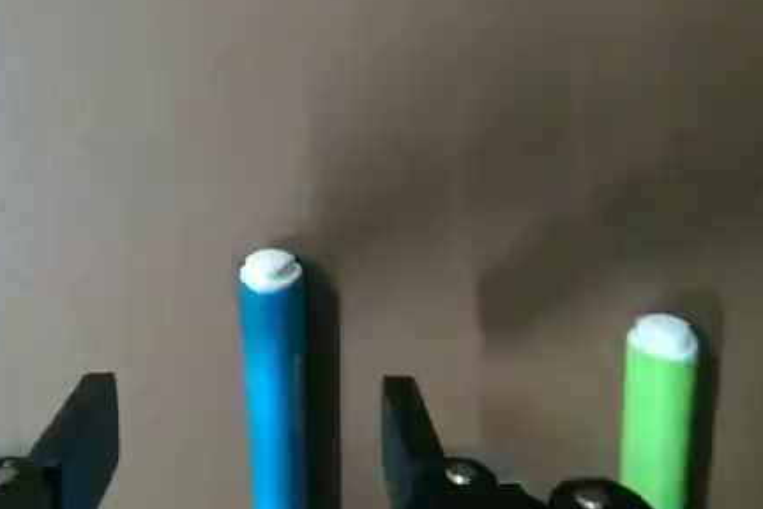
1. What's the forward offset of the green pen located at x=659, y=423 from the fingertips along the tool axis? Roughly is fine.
1cm
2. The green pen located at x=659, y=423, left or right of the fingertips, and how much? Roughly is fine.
10cm right
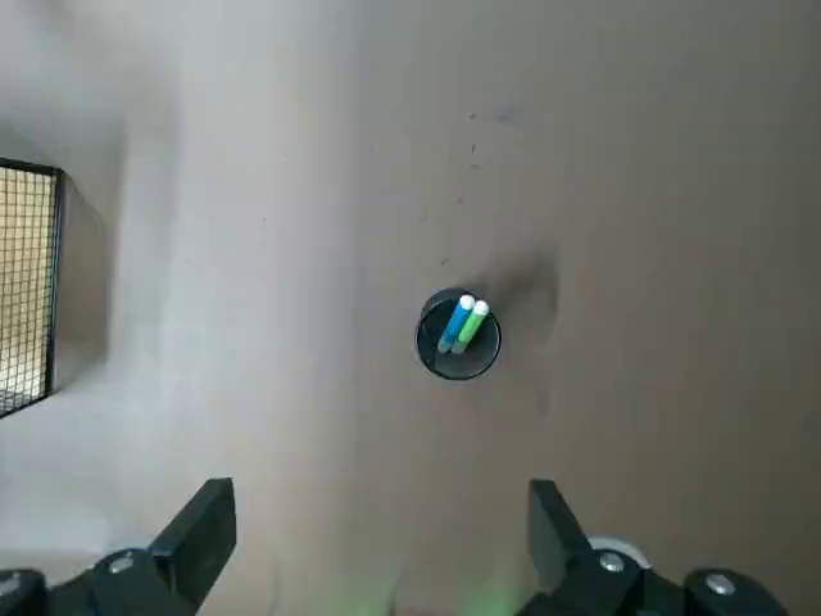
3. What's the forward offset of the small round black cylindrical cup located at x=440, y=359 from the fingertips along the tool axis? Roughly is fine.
42cm
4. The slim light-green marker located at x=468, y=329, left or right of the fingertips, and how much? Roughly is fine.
7cm right
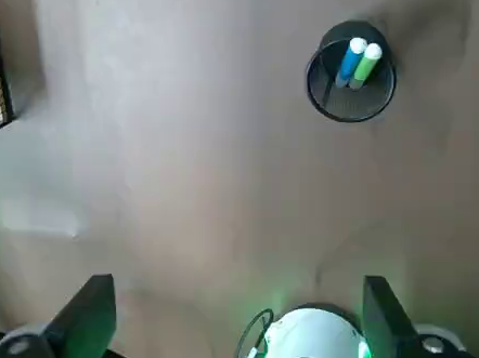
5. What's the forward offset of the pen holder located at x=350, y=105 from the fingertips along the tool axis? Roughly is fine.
32cm
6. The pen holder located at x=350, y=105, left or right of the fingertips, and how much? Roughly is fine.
10cm right
